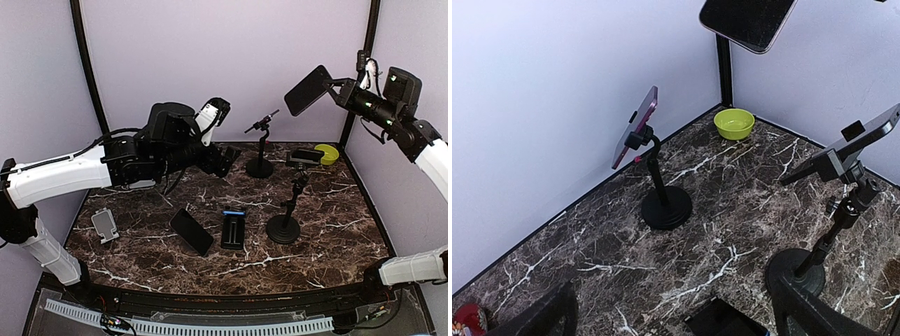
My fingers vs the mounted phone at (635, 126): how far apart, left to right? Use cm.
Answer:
5.7 centimeters to the left
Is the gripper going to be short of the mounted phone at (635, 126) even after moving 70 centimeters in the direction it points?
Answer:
no
